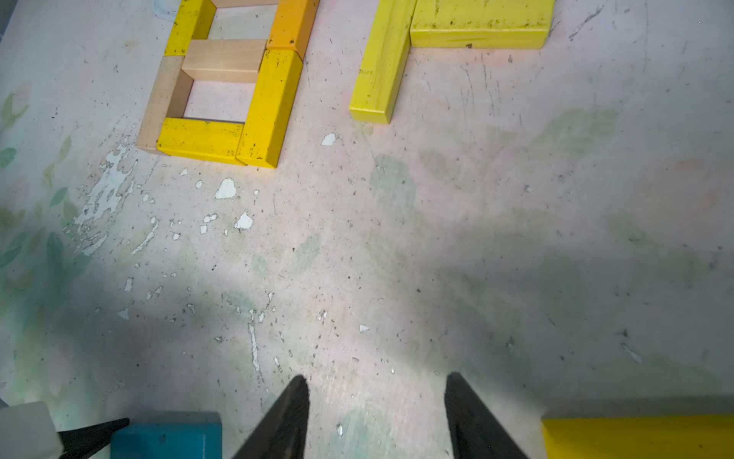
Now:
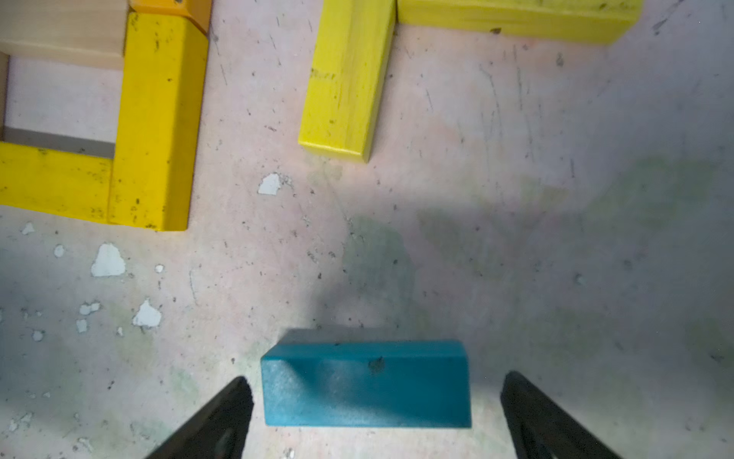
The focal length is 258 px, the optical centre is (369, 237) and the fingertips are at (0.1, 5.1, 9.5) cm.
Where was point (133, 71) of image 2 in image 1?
[262, 78]
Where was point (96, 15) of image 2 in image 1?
[248, 53]
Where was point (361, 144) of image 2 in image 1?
[384, 106]
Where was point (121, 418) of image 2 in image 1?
[217, 289]
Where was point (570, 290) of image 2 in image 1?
[521, 196]
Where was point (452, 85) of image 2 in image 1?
[443, 77]
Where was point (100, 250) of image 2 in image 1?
[223, 183]
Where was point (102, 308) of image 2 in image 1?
[218, 217]
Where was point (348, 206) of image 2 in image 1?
[375, 149]
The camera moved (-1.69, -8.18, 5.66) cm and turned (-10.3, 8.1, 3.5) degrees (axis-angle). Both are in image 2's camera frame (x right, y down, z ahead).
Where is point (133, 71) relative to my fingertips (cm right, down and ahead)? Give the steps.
In image 1: (262, 78)
Lens distortion: small, but non-square pixels can throw off triangulation
Depth by eye ≈ 11.9 cm
Right of the camera ≈ -10.9 cm
Down from the camera ≈ -7.2 cm
Offset = (right, down, depth) - fingertips = (-10.9, -7.2, 11.9) - (0.1, 5.1, 9.5) = (-11.0, -12.3, 2.4) cm
Would closing now pinch that exact spot? no
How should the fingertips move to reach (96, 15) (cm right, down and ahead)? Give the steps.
In image 1: (248, 53)
Lens distortion: small
Without the rotation = (248, 53) rotated by (10.3, -8.1, -3.5) degrees = (156, -41)
Parallax in x = 156 - 96 = 60 px
Pixels from centre = 156 - 369 = -213 px
Depth = (focal length × move right - pixels from centre × move ahead) / parallax = (258 × (-1.69) - (-213) × 5.66) / 60 = (-436.02 - (-1205.58)) / 60 = 769.56 / 60 = 12.8 cm
Right of the camera ≈ -13.6 cm
Down from the camera ≈ -10.3 cm
Offset = (right, down, depth) - fingertips = (-13.6, -10.3, 12.8) - (0.1, 5.1, 9.5) = (-13.7, -15.4, 3.3) cm
Would closing now pinch that exact spot? no
